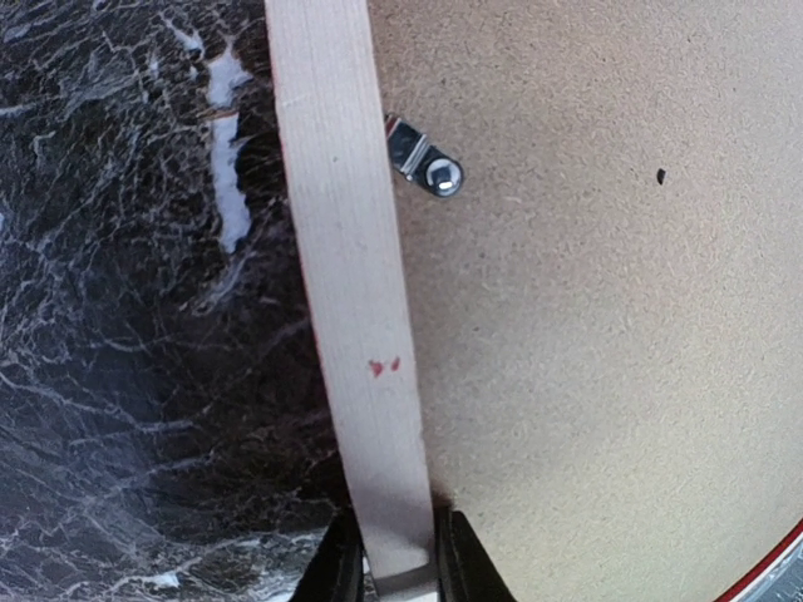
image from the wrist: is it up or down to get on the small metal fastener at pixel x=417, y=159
Up.
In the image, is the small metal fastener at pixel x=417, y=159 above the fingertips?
Yes.
